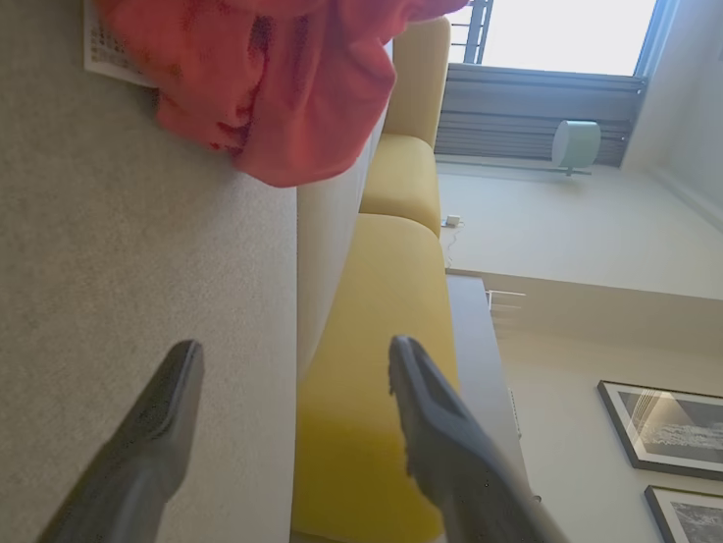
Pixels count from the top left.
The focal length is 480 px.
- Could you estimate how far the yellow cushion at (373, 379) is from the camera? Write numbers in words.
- three feet
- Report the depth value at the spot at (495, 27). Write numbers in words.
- twelve feet
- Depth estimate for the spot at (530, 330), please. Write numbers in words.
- eight feet
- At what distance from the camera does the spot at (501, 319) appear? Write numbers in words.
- eight feet
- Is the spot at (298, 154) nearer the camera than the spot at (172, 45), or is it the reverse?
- the spot at (172, 45)
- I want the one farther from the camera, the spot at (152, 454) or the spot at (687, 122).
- the spot at (687, 122)
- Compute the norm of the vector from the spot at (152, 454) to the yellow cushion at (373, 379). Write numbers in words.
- three feet
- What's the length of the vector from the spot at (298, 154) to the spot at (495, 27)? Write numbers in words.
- fourteen feet
